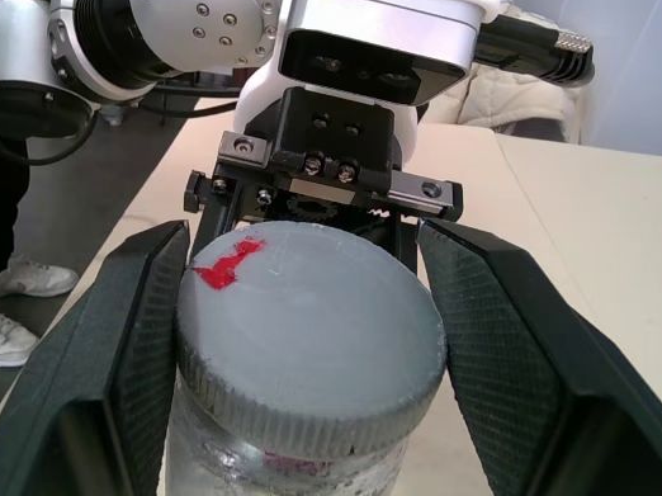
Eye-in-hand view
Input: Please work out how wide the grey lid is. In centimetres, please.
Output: 4.4 centimeters
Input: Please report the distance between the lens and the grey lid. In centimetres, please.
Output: 8.0 centimeters
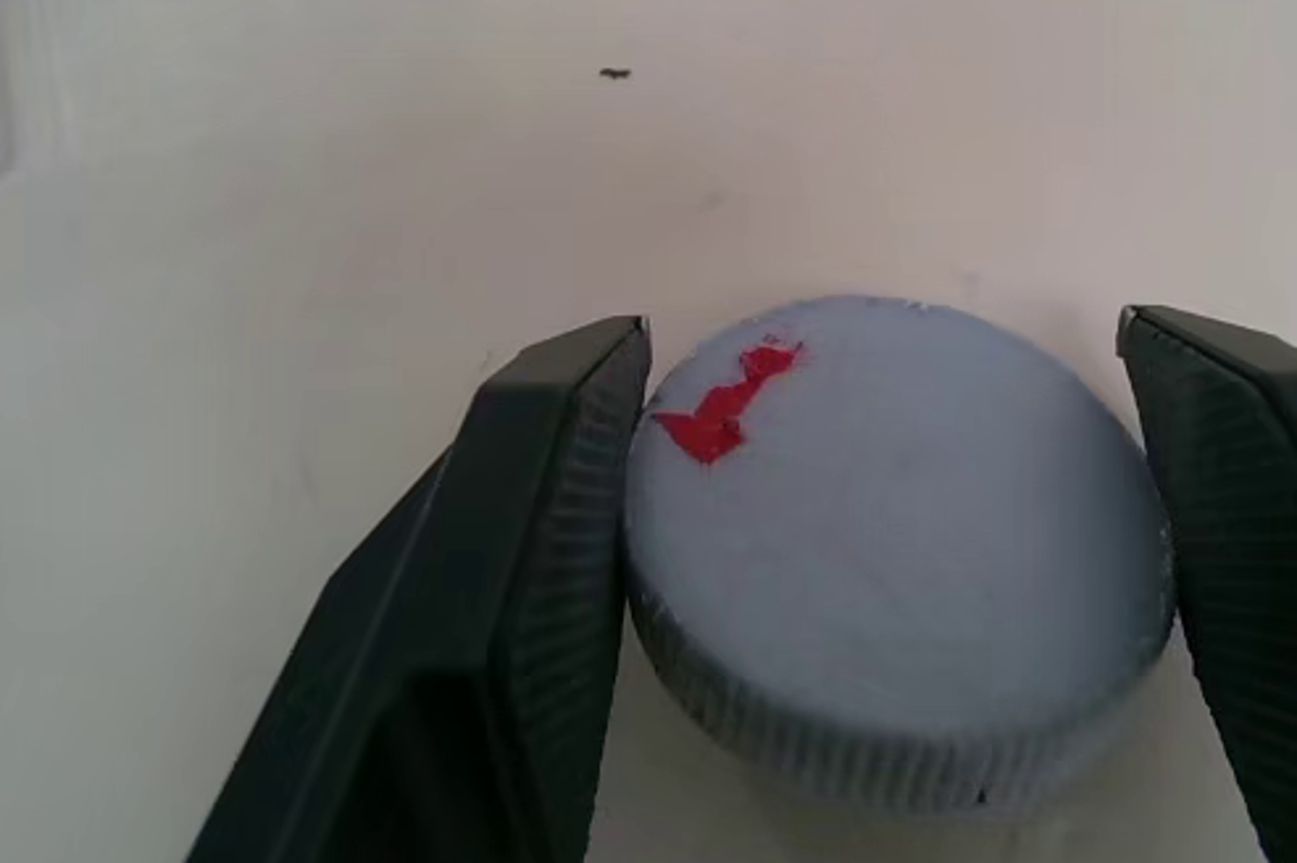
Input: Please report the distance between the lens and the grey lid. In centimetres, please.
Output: 7.8 centimeters
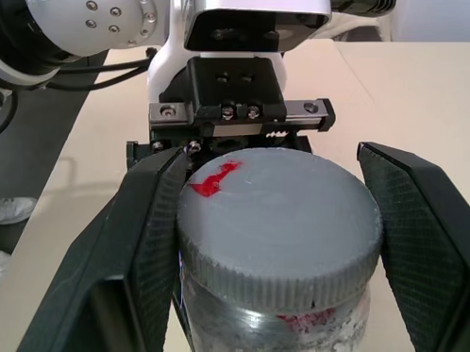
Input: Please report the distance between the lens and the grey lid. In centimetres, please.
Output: 7.9 centimeters
